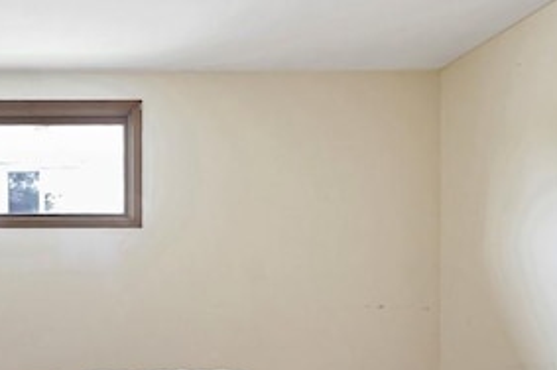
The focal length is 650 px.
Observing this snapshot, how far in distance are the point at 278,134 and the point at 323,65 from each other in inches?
20.6

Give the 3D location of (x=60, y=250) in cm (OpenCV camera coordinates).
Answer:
(-145, 43, 417)

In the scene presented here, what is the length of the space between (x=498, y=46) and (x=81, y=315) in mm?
3020

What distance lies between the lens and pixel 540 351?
12.2 ft

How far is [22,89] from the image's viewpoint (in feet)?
13.9

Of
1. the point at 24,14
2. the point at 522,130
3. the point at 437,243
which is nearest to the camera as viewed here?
the point at 24,14

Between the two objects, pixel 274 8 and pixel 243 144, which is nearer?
pixel 274 8

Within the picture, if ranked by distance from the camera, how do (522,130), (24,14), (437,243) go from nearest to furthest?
(24,14)
(522,130)
(437,243)

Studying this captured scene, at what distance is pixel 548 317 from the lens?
145 inches

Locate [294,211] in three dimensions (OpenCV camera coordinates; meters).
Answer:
(0.09, 0.19, 4.58)

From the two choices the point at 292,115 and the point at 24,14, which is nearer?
the point at 24,14

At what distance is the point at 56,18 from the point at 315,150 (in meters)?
1.97

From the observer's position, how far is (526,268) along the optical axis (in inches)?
153

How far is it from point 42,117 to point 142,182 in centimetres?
81

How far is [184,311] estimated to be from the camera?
4.31 metres

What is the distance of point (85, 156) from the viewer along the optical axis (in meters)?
4.39

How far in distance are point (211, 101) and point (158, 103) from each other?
1.19ft

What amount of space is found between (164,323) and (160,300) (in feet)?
0.53

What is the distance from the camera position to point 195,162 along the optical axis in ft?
14.7

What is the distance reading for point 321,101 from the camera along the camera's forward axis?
4.73 meters

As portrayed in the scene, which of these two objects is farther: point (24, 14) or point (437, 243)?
point (437, 243)

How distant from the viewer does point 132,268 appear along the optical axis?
4.27 metres

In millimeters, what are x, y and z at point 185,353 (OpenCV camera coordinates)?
(-613, 1125, 4256)
